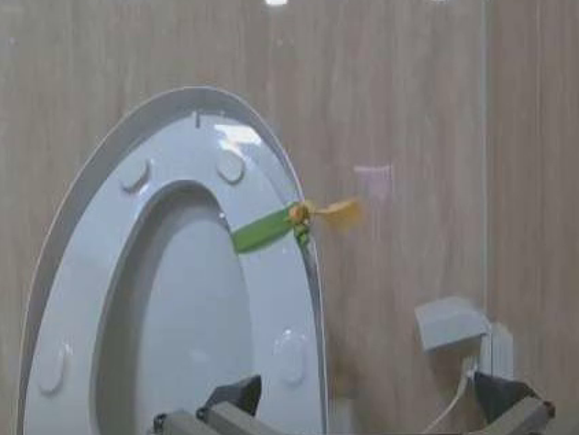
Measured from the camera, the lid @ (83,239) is 24.6 inches away.
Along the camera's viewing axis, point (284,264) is 21.8 inches out.
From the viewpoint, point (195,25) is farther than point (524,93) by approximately 10.8 inches.
